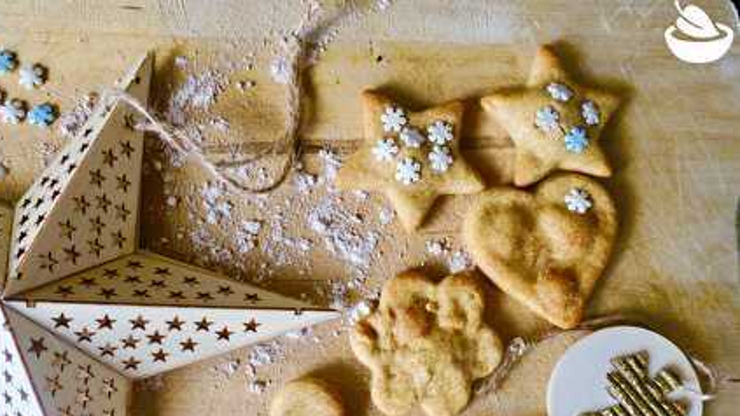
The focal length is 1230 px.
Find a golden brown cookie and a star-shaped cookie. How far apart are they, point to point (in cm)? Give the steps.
Golden brown cookie: pixel (544, 243), depth ≈ 50.9 cm
Star-shaped cookie: pixel (410, 156), depth ≈ 50.2 cm
Gap in the image plane ≈ 6.7 cm
Depth gap = 50.9 − 50.2 = 0.7 cm
Total distance = √(gap in the image plane² + depth gap²) = √(6.7² + 0.7²) = 6.7 cm
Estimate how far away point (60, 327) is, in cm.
46.3
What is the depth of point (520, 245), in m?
0.506
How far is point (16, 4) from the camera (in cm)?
51.2
